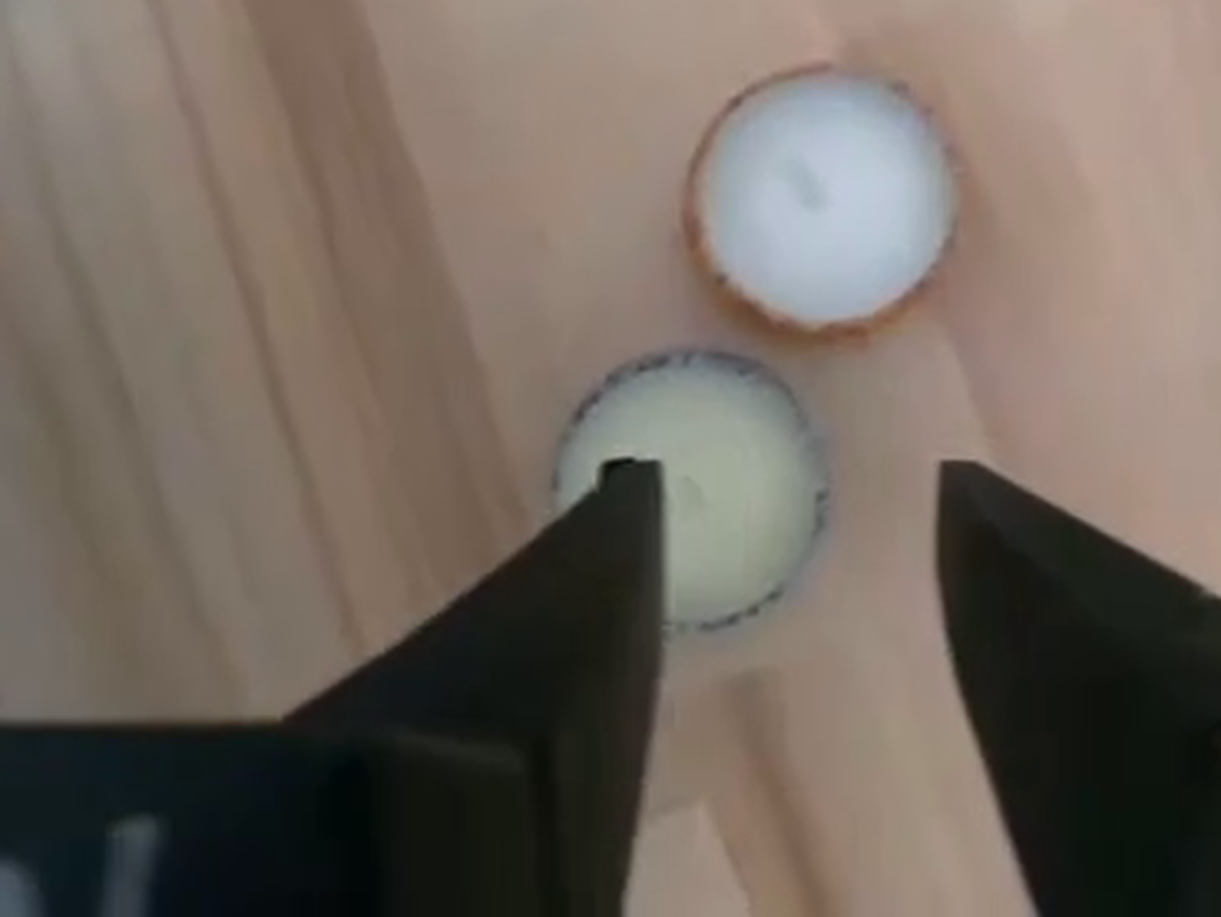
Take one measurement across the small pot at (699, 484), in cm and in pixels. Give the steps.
Physical size ≈ 5.9 cm
Edges: (604, 383), (796, 574)
Size in the image = √((796 - 604)² + (574 - 383)²) = 271 px
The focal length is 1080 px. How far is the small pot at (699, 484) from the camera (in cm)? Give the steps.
Distance from the camera = focal length × physical size / size in the image = 1080 × 5.9 / 271 = 23.5 cm
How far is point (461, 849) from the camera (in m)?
0.04
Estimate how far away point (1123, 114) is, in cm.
26.7
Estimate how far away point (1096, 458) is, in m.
0.26
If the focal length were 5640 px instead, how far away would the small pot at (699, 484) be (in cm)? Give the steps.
Distance from the camera = focal length × physical size / size in the image = 5640 × 5.9 / 271 = 122.8 cm
